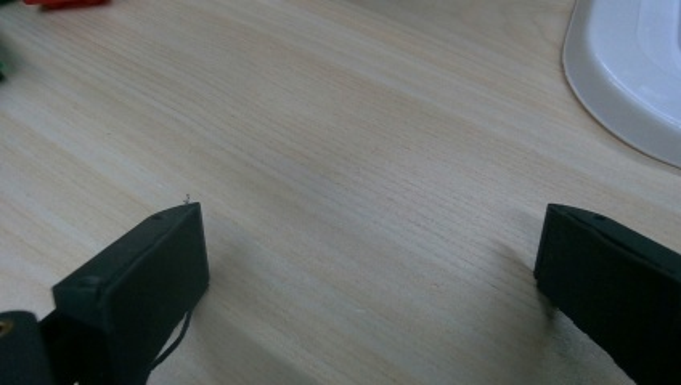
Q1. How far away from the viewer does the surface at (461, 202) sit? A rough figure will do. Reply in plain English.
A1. Estimated at 11 cm.

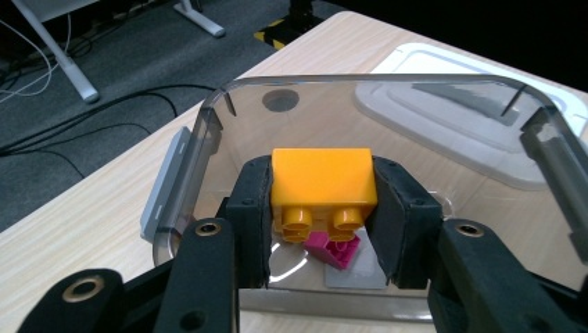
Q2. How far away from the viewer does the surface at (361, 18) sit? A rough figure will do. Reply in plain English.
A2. Estimated at 52 cm.

